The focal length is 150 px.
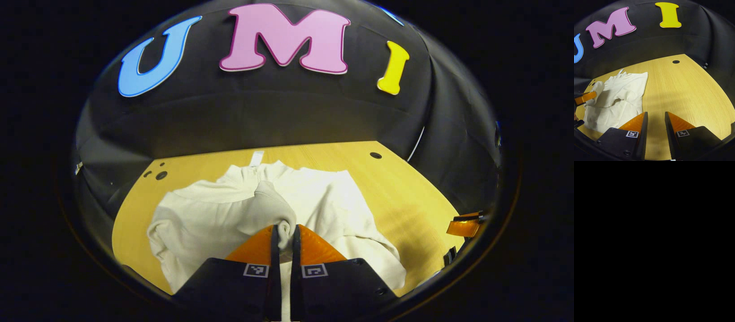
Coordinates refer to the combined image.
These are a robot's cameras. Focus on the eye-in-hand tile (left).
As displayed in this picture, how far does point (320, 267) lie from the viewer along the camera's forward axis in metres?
0.060

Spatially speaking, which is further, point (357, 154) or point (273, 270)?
point (357, 154)

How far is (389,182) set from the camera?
14.25 inches

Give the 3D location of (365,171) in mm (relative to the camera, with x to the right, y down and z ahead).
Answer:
(250, 25, 402)

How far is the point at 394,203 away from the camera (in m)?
0.284

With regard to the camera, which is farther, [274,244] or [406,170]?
[406,170]

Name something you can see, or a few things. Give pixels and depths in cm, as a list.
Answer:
- bunched sleeve (268, 207): 15.5 cm
- narrow white tag (256, 159): 46.9 cm

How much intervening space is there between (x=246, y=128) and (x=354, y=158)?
0.388 meters

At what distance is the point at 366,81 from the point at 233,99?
0.438 metres

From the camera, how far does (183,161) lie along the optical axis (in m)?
0.467

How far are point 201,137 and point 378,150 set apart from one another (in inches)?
27.95

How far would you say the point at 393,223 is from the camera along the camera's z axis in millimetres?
233

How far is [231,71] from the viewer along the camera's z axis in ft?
0.931

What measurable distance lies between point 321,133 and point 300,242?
1.564ft

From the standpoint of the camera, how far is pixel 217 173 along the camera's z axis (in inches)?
15.97

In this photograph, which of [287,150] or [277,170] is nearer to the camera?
[277,170]

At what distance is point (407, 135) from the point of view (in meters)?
0.586

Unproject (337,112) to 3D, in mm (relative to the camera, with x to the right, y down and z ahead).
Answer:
(178, -205, 445)
